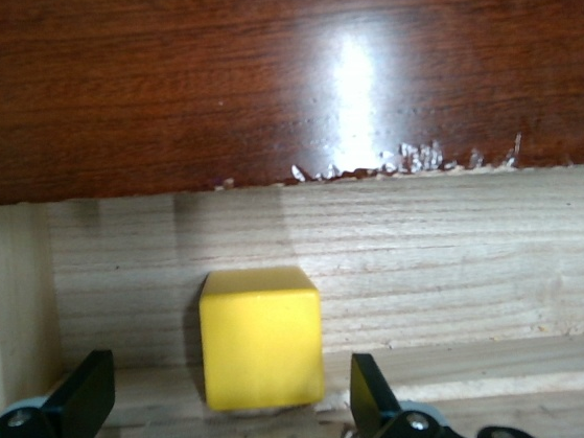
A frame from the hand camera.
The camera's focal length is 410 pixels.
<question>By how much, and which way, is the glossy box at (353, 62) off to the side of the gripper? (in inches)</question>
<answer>1.5 right</answer>
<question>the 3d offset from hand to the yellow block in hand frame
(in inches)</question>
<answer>0.4 right, 0.3 up, 0.3 forward</answer>
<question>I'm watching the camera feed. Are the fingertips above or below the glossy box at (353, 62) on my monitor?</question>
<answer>below</answer>
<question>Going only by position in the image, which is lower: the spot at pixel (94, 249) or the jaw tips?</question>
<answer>the jaw tips</answer>
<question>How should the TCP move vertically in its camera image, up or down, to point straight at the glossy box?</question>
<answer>up</answer>
